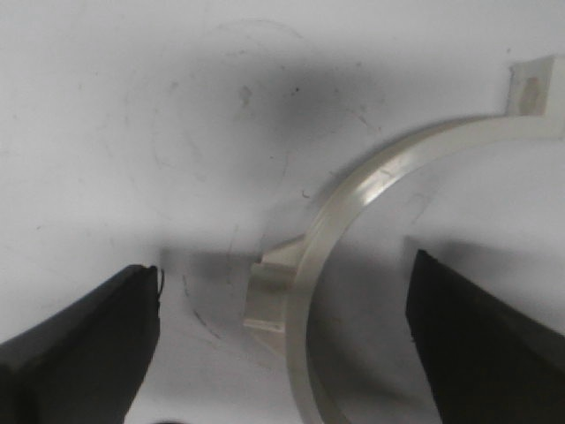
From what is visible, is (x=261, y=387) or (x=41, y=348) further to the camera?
(x=261, y=387)

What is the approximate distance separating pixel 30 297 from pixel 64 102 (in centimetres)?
6.2

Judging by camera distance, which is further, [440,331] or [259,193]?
[259,193]

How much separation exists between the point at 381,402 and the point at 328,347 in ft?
0.080

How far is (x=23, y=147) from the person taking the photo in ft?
0.433

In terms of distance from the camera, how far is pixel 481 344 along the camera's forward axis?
8.5 cm

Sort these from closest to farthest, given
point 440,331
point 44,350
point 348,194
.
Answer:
point 44,350 → point 440,331 → point 348,194

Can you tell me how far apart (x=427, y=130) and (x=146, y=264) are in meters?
0.094

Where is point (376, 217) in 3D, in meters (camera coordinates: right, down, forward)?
(0.028, 0.008, 0.131)

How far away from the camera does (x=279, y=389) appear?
0.139 metres

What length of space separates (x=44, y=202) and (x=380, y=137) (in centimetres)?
10.4

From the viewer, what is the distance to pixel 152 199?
0.133 meters

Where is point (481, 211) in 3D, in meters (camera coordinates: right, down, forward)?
(0.059, 0.006, 0.130)

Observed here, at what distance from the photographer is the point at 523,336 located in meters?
0.075

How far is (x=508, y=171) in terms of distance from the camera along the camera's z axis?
0.128m

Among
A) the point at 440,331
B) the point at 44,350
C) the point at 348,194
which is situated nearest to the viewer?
the point at 44,350

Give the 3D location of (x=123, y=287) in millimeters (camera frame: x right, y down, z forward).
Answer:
(-36, 21, 97)

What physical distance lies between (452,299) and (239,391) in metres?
0.078

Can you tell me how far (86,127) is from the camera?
0.429 ft

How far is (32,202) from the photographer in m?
0.134

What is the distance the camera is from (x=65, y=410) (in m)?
0.071

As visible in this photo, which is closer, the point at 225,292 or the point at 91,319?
the point at 91,319

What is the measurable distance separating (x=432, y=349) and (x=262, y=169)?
67mm
